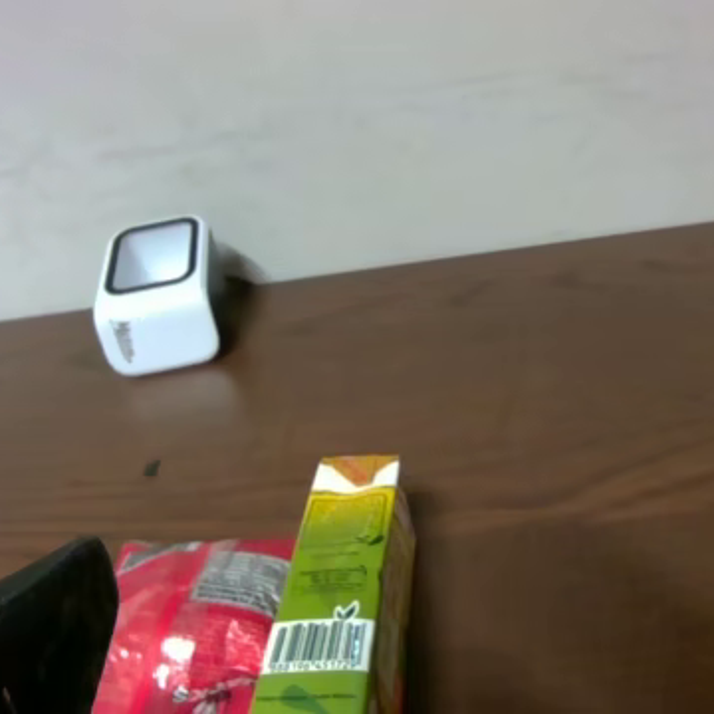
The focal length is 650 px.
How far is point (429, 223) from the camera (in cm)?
60.1
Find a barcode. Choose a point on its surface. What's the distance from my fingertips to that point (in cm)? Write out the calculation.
Where the fingertips would meet: pixel (423, 590), depth ~ 9.5 cm
Barcode: pixel (318, 645), depth ~ 21.5 cm
Ahead = object depth - fingertip depth = 21.5 - 9.5 = 12.0 cm
Right of the fingertips ~ -3.5 cm
Down from the fingertips ~ 6.3 cm
Straight-line distance = sqrt(ahead**2 + right**2 + down**2) = sqrt(12.0**2 + (-3.5)**2 + 6.3**2) = 14.0 cm
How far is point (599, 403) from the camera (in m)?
0.39
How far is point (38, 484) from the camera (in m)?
0.41
